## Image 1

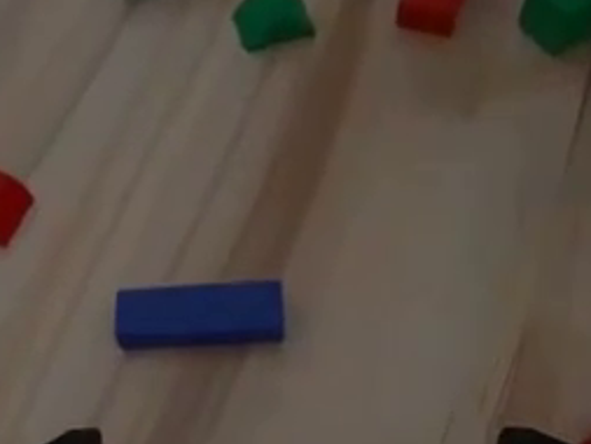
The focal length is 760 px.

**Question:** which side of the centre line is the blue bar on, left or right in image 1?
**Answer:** left

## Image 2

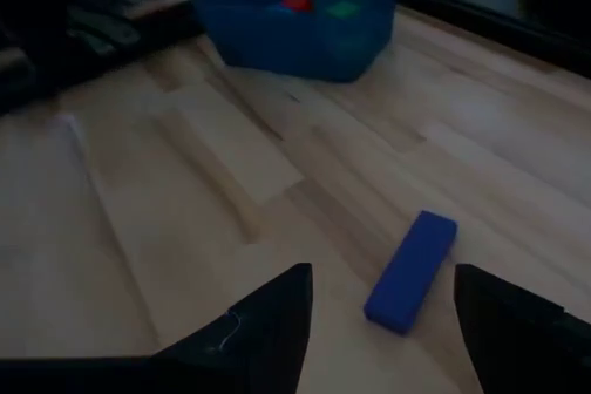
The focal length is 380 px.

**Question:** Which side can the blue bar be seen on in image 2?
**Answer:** right

